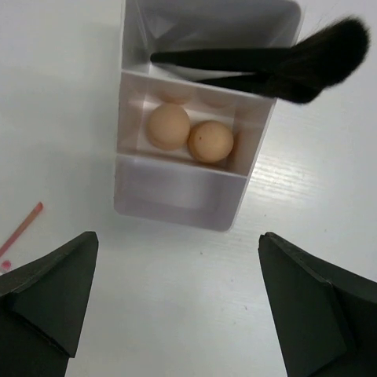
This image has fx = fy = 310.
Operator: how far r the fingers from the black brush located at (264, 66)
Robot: 0.106 m
